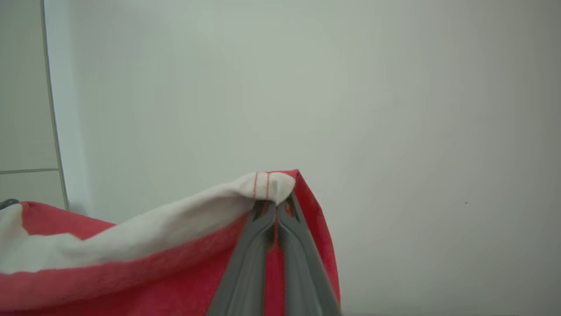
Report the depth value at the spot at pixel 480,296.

51.9 cm.

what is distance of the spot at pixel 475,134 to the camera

49.8 cm.

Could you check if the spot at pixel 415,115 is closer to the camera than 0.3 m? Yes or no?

No.

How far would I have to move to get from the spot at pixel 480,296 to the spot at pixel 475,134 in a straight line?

40.7 cm.

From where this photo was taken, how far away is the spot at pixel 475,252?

51.9 cm.

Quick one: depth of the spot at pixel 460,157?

51.4 cm.

